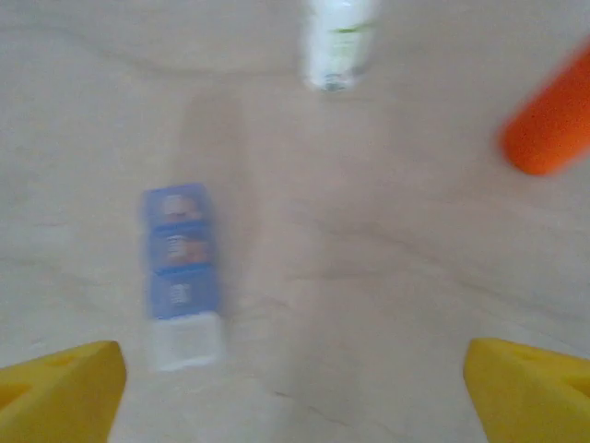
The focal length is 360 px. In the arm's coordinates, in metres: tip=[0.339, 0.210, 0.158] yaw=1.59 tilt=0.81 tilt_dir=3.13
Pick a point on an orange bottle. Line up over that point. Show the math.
Orange bottle: at (546, 136)
Spot straight below the gripper: (287, 357)
Gap right in the picture ~ 0.169 m
Gap up in the picture ~ 0.134 m
Picture right, in the arm's axes = (cos(yaw), sin(yaw)) = (cos(1.59), sin(1.59)) = (-0.019, 1.000)
Picture up, in the arm's axes = (-sin(yaw), cos(yaw)) = (-1.000, -0.019)
Move = gap right * picture right + gap up * picture up = 0.169 * (-0.019, 1.000) + 0.134 * (-1.000, -0.019) = (-0.137, 0.166) m
New position = tip + move = (0.339, 0.210) + (-0.137, 0.166) = (0.202, 0.376) m
Length of the move = sqrt((-0.137)**2 + 0.166**2) = 0.215 m
Lined up to begin with (within 0.02 m)? 0.215 >= 0.02, so no
